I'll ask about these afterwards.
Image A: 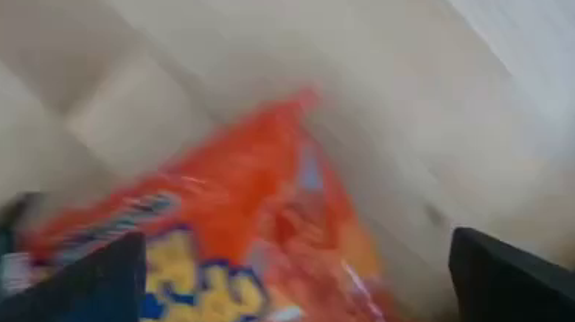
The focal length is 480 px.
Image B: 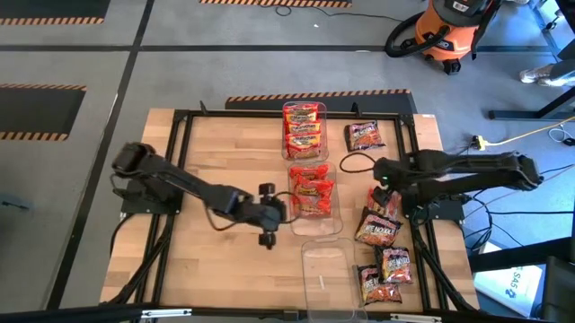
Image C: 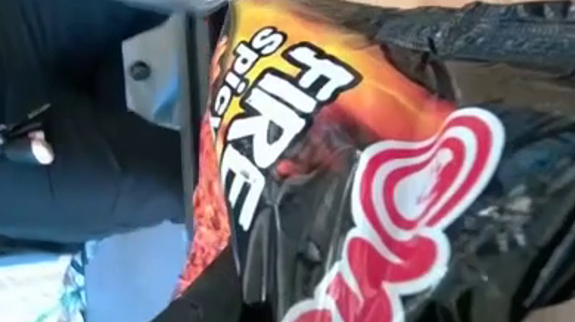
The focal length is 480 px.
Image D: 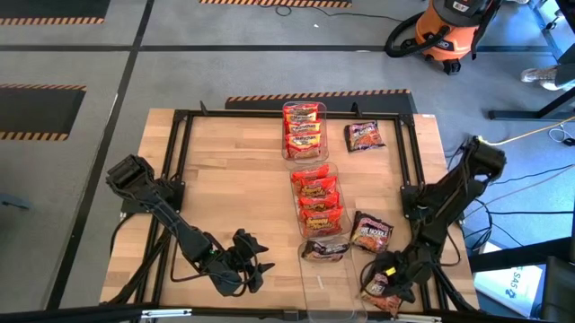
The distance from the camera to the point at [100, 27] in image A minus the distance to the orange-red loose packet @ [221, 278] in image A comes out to 3.0 cm.
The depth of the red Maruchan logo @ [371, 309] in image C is 6.1 cm.
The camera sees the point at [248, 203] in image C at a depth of 7.6 cm.
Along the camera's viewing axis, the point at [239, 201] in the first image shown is 15.9 cm out.
